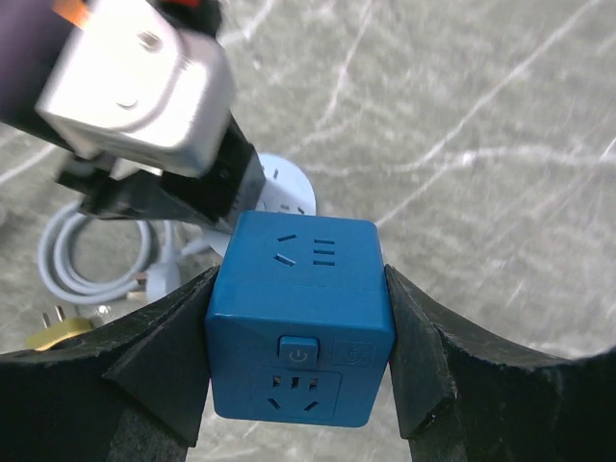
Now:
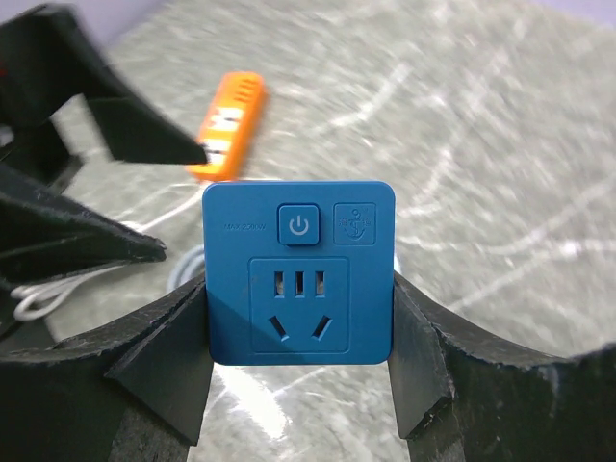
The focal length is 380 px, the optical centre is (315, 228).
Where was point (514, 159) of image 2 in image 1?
[409, 74]
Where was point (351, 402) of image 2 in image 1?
hidden
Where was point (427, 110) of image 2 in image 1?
[317, 24]
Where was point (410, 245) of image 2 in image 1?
[317, 174]
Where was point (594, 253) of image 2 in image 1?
[487, 161]
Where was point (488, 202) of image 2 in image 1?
[389, 120]
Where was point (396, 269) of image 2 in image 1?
[305, 200]
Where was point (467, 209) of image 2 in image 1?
[369, 129]
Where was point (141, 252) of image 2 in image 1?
moved
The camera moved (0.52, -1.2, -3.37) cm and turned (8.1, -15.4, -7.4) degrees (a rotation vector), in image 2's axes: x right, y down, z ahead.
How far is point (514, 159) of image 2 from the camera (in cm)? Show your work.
Same point in image 1: (409, 74)
Lens distortion: small
Corrected for the turn = (409, 74) rotated by (-8.1, 15.4, 7.4) degrees = (538, 141)
Shift in x = 538 - 514 = 24 px
Pixels from centre = 538 - 315 = 223 px
Depth = (focal length × move right - pixels from centre × move ahead) / shift = (380 × 0.52 - 223 × (-3.37)) / 24 = (197.6 - (-751.51)) / 24 = 949.11 / 24 = 39.5 cm
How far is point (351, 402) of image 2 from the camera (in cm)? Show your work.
Same point in image 1: hidden, so can't triangulate
Depth by eye ≈ 33.5 cm
